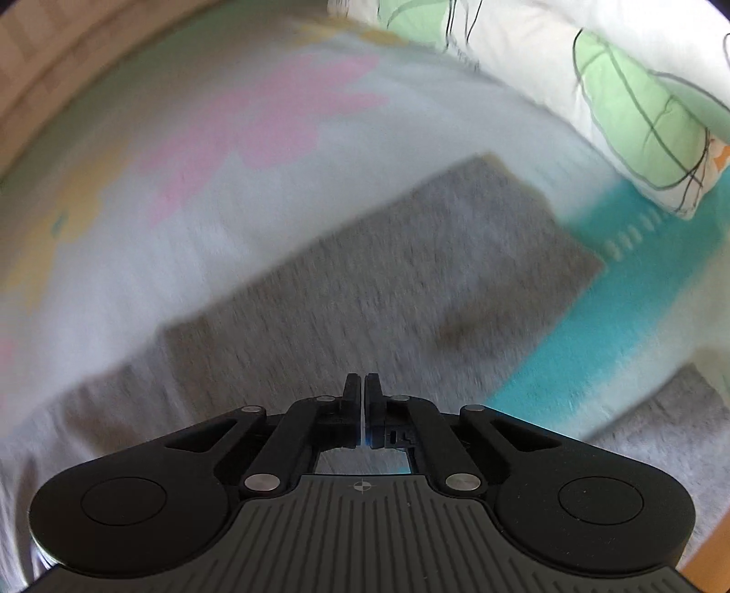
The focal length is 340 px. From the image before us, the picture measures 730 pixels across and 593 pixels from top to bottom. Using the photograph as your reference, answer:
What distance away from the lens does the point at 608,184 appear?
20.2 centimetres

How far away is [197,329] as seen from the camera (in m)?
0.213

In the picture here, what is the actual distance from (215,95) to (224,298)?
0.308 metres

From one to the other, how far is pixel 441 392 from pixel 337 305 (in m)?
0.078

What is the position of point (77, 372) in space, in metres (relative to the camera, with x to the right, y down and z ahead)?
(-0.259, 0.054, 0.224)

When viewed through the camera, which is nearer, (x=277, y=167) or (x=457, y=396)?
(x=457, y=396)

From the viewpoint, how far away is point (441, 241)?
0.668ft

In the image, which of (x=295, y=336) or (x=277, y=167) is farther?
(x=277, y=167)

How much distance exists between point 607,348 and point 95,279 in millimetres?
429

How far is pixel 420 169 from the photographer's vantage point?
229 millimetres

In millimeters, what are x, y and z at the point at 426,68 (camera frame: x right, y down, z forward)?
(64, -253, 284)

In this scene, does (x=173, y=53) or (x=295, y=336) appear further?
(x=173, y=53)

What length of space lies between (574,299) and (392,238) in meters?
0.120

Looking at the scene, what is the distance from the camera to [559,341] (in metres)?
0.171

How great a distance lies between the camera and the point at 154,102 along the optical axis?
15.23 inches

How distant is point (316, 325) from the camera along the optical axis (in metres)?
0.199

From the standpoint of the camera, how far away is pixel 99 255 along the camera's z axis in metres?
0.276

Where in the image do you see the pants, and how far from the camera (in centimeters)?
(411, 274), 19.9 centimeters
